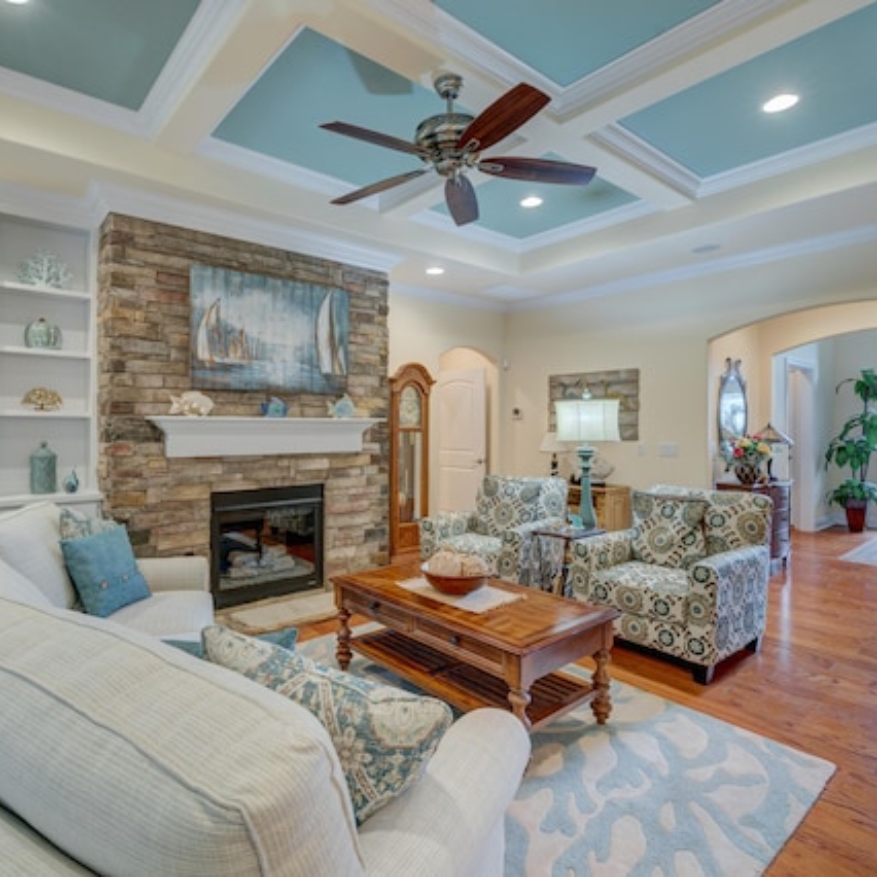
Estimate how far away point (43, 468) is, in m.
3.658
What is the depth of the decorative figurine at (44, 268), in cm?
374.2
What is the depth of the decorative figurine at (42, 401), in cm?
371.8
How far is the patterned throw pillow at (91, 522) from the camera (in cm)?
266.5
